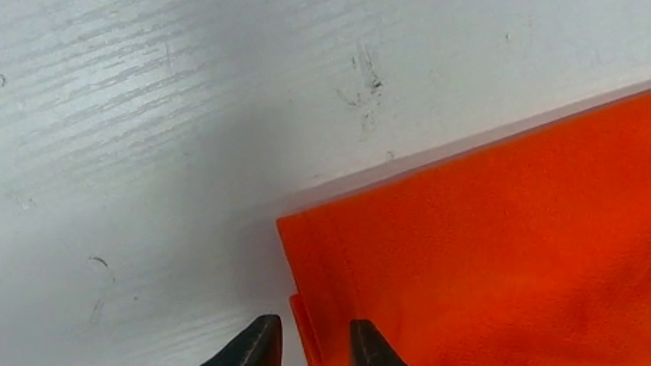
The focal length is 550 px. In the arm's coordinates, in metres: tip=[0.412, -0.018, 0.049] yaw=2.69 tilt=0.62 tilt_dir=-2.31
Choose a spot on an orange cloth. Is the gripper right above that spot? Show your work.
Orange cloth: pixel (594, 261)
Where the gripper would land: (303, 301)
Gap right in the picture ≈ 0.094 m
Gap up in the picture ≈ 0.011 m
Picture right, in the arm's axes = (cos(yaw), sin(yaw)) = (cos(2.69), sin(2.69)) = (-0.900, 0.436)
Picture up, in the arm's axes = (-sin(yaw), cos(yaw)) = (-0.436, -0.900)
Move = gap right × picture right + gap up × picture up = 0.094 × (-0.900, 0.436) + 0.011 × (-0.436, -0.900) = (-0.089, 0.031) m
Target = tip + move = (0.412, -0.018) + (-0.089, 0.031) = (0.323, 0.013) m
Length of the move = √((-0.089)² + 0.031²) = 0.094 m
Lined up (within 0.02 m)? 0.094 ≥ 0.02, so no
